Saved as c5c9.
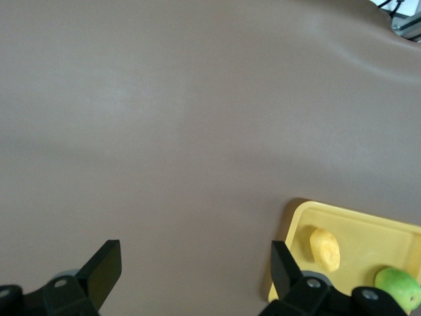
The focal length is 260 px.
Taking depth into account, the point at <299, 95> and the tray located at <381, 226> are thirteen inches apart.
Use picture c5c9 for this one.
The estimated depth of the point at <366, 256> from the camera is twenty-two inches.
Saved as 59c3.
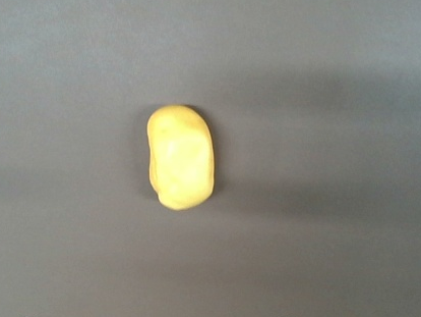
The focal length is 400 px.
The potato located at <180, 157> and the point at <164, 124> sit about one inch from each other.
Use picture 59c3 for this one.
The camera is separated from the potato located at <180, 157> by thirteen inches.
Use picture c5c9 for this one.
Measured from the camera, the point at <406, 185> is twenty-two inches away.
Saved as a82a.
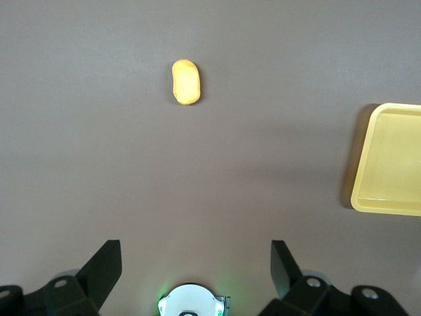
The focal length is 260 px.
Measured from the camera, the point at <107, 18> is twenty-one inches away.
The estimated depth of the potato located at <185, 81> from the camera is twenty-one inches.
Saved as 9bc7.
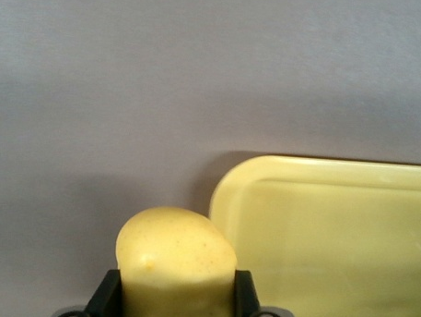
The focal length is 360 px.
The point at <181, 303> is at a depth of five inches.
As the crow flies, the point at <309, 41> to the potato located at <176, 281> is seven inches.
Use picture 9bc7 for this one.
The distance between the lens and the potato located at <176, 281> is five inches.
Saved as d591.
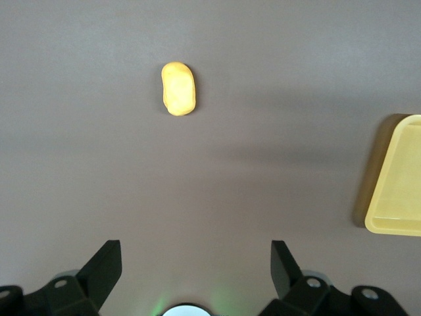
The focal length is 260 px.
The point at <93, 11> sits seventeen inches from the camera.
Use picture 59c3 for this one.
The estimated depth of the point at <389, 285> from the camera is sixteen inches.
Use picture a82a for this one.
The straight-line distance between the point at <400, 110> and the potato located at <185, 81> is nineteen inches.
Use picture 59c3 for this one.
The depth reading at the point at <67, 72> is fourteen inches.
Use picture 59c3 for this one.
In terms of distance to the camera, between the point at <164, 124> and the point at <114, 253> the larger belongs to the point at <114, 253>.
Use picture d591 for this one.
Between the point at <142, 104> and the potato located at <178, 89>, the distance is four inches.
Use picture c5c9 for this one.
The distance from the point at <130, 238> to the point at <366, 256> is twenty-one inches.
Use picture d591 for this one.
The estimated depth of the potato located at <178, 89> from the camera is seventeen inches.
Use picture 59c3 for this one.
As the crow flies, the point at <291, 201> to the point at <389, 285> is five inches.
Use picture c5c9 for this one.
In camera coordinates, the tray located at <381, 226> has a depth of twenty-two inches.
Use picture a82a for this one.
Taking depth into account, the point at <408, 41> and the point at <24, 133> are thirty-five inches apart.
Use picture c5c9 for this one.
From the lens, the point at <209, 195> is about twenty-two inches away.
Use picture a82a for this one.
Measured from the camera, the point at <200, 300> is twenty-seven inches away.
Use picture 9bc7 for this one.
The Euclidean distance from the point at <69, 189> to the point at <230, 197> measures four inches.
